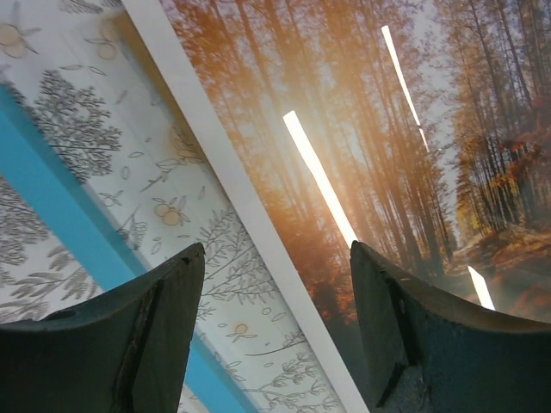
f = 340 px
**For alignment with the blue bar at <35, 171>, would you move the gripper left or right? Tell me briefly.**
Left for the blue bar at <35, 171>.

**How much farther forward along the gripper's axis is the blue bar at <35, 171> than the fingertips (cm)? Tell me briefly.**
About 3.9 centimeters along the axis.

